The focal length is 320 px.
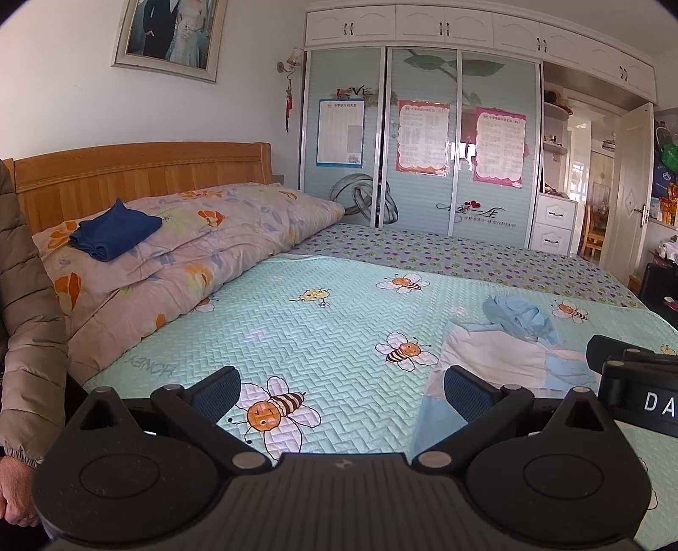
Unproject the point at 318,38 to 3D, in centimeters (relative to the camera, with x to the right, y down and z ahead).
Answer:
(-22.8, -234.6, 220.0)

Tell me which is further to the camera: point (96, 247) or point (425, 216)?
point (425, 216)

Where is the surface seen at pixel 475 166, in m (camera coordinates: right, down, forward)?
(1.091, -1.057, 2.310)

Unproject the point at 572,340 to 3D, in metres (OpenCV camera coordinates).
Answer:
(0.628, 0.127, 0.694)

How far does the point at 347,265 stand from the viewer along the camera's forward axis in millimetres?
1179

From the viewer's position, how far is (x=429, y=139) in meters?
2.361

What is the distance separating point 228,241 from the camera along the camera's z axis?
994 millimetres

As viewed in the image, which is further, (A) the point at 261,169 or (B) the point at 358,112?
(B) the point at 358,112

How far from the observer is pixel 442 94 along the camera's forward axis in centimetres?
216.4

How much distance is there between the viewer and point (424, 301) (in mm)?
908

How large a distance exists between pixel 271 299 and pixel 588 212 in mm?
4937

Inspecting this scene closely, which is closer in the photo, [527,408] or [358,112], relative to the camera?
[527,408]

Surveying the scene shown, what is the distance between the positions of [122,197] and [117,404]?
4.305 feet

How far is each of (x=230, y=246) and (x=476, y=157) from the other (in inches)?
86.13

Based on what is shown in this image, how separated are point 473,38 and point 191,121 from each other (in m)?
2.306

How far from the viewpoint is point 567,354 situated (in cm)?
61.3

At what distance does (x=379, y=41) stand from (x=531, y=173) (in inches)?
67.98

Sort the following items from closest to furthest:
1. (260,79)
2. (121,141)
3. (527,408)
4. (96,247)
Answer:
(527,408) < (96,247) < (121,141) < (260,79)

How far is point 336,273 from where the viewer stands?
1.101 meters

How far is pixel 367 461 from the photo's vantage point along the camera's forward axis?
0.060 meters

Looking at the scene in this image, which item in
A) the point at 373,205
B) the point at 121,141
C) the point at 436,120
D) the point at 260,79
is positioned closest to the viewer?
the point at 121,141

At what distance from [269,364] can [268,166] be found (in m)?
1.744

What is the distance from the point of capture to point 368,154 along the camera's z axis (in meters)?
2.554
